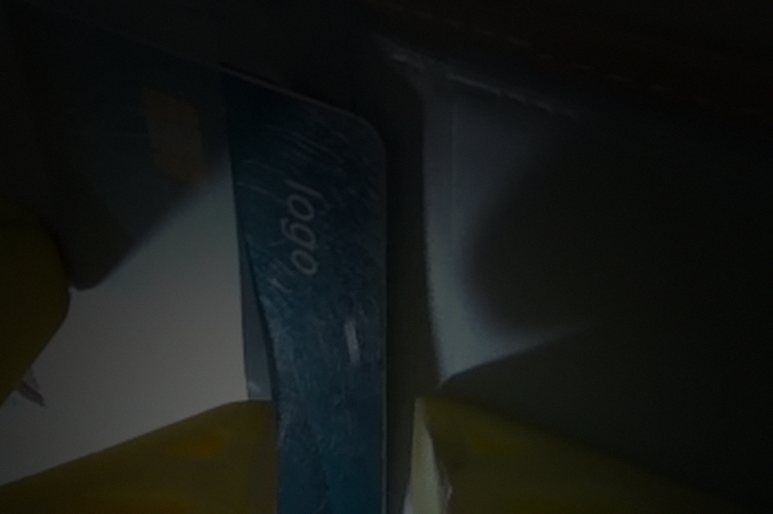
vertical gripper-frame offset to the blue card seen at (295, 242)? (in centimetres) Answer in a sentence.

Nudge it 2.1 centimeters up.

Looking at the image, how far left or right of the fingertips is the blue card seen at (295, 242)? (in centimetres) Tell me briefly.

Close to 0.6 centimeters left.

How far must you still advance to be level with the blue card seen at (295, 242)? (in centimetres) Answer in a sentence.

I'd say 0.8 centimeters.

